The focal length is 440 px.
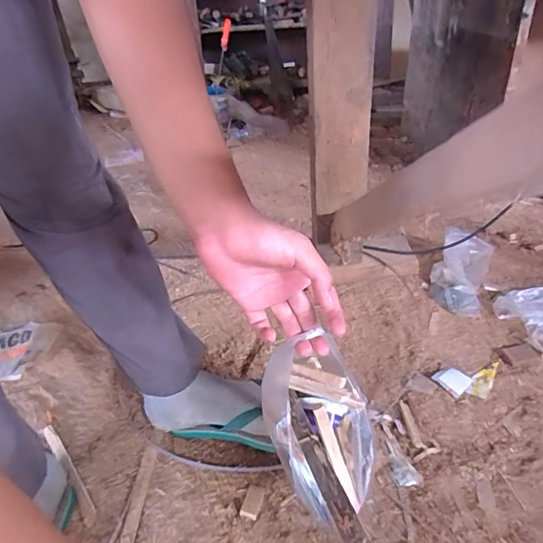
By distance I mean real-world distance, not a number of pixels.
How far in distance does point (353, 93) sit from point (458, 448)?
0.65 meters

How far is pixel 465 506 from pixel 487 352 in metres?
0.34

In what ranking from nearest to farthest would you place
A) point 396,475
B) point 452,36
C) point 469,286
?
point 396,475 → point 469,286 → point 452,36

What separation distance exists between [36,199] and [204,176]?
280mm

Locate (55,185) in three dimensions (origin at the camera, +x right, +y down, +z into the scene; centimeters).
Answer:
(-26.2, -10.5, 55.4)

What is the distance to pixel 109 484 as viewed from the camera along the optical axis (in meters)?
0.70

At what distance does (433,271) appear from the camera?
1090 mm

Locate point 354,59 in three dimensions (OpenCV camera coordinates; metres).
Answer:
(0.151, -0.382, 0.774)

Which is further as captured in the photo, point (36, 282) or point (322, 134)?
point (36, 282)

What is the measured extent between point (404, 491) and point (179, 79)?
63.1cm

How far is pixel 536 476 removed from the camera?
668mm

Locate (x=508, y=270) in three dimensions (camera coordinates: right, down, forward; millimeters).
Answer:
(636, -5, 1154)

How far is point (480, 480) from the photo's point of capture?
2.173ft

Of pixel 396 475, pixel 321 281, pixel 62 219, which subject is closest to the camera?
pixel 321 281

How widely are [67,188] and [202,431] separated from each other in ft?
1.44

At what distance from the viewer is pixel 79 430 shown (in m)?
0.79

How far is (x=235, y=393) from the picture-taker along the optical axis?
72.6 cm

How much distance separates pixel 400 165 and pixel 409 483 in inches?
55.91

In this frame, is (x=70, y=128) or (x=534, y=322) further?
(x=534, y=322)

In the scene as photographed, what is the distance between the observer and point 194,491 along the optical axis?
0.68 meters

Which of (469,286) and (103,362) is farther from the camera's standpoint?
(469,286)

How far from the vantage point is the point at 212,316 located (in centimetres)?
101.1

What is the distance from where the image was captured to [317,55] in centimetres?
76.6
